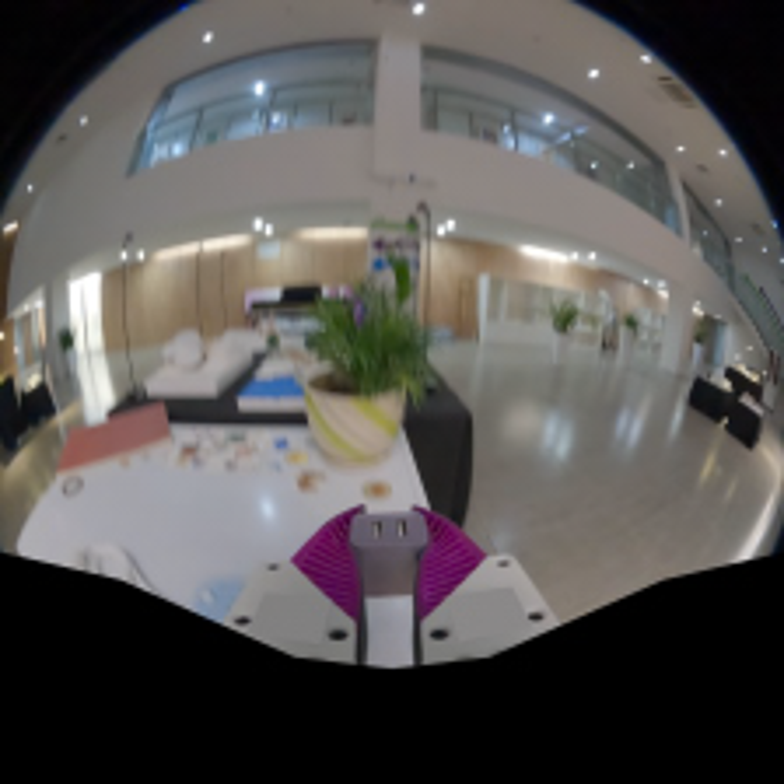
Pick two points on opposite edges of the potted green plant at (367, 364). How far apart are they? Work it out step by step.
Real size ≈ 30.3 cm
Edges: (367, 281), (367, 460)
Size in pixels = 460 − 281 = 179 px
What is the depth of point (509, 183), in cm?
305.4
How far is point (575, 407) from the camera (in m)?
2.858
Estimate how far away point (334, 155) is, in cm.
267.2
